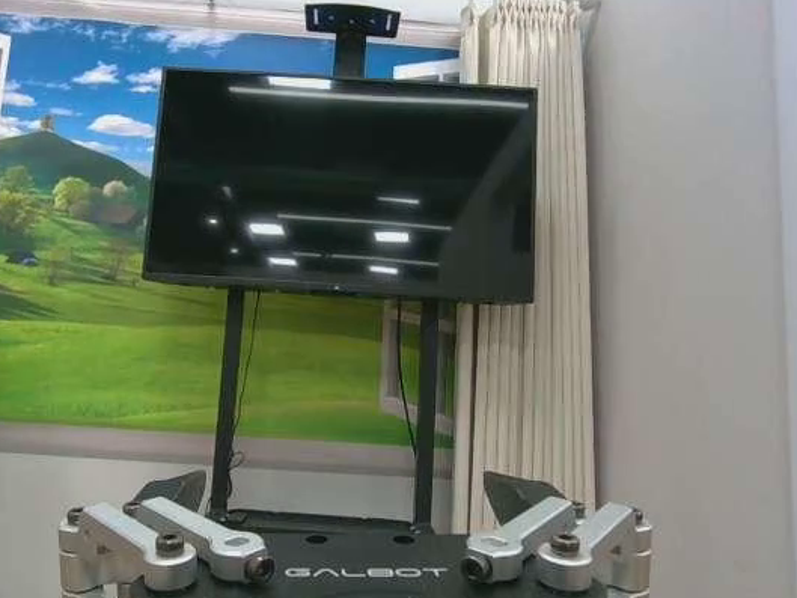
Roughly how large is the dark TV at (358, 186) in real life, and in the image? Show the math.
Physical size ≈ 94.4 cm
Endpoints: (153, 175), (534, 197)
Apparent size = √((534 - 153)² + (197 - 175)²) = 382 px
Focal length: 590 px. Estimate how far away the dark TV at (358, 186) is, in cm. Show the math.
Depth = focal length × physical size / apparent size = 590 × 94.4 / 382 = 145.8 cm
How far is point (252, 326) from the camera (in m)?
1.667
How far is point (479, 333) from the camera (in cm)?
155.3
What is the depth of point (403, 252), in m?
1.445
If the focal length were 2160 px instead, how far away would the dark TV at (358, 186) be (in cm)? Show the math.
Depth = focal length × physical size / apparent size = 2160 × 94.4 / 382 = 533.8 cm
